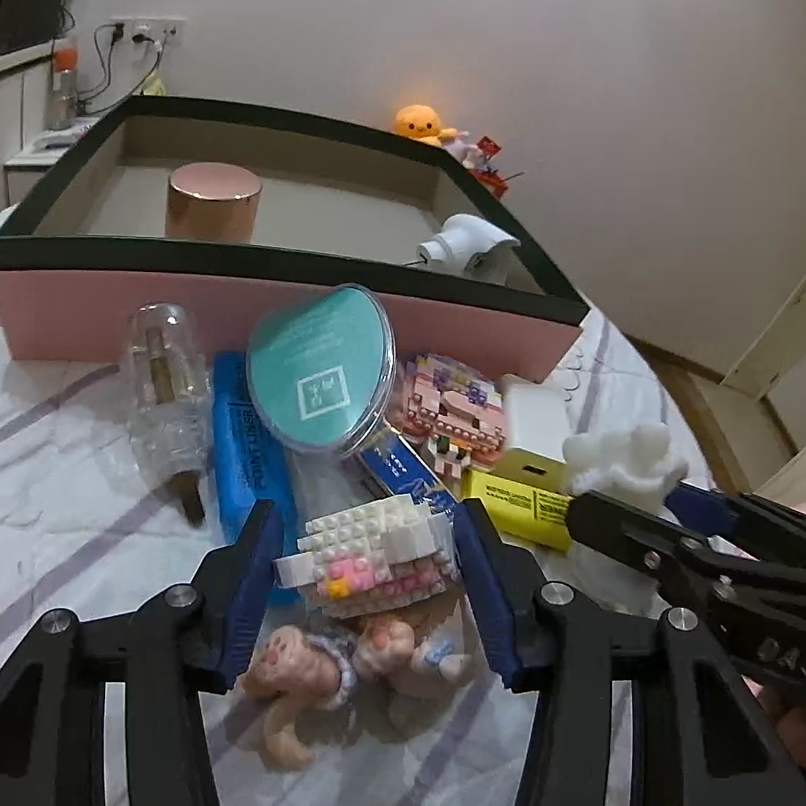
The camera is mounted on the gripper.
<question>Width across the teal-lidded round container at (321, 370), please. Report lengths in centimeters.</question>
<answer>4.9 centimeters, roughly.</answer>
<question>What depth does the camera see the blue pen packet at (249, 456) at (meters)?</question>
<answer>0.146 meters.</answer>
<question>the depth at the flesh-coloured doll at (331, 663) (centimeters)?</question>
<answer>Its depth is about 9.3 centimeters.</answer>
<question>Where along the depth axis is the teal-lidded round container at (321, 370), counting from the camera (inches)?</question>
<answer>5.6 inches, roughly.</answer>
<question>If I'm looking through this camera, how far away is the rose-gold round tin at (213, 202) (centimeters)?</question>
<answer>I'd say 17.3 centimeters.</answer>
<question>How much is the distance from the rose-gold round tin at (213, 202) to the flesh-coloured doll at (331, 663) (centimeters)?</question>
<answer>They're about 18.0 centimeters apart.</answer>
